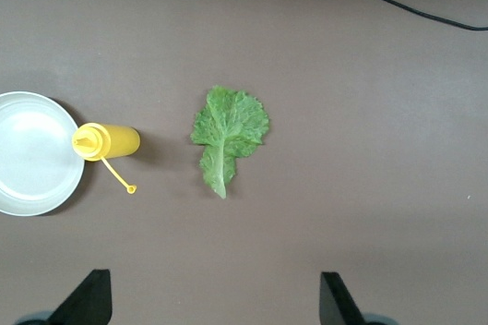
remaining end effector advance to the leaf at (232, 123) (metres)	0.413
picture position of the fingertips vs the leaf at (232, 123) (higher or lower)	lower
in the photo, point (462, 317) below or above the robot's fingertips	below
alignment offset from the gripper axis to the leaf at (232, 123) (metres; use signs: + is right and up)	(0.000, 0.055)
